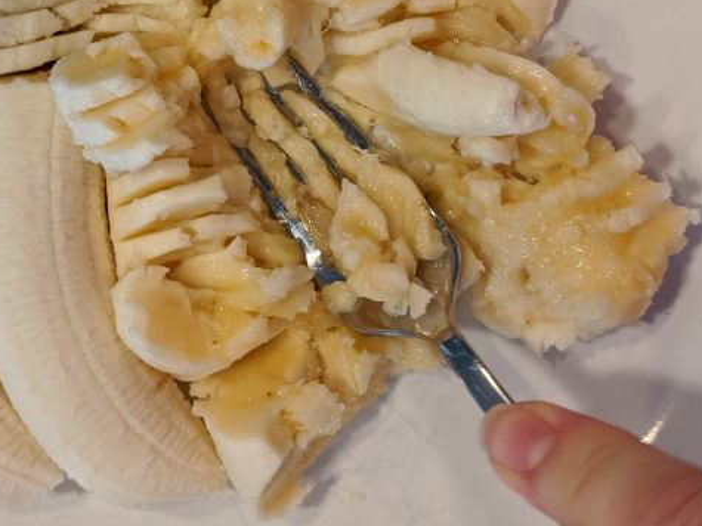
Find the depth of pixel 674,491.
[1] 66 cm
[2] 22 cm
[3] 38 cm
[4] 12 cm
[2]
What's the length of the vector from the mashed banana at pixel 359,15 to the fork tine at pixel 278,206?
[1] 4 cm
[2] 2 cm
[1]
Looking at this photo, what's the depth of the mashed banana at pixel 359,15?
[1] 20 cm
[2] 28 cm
[2]
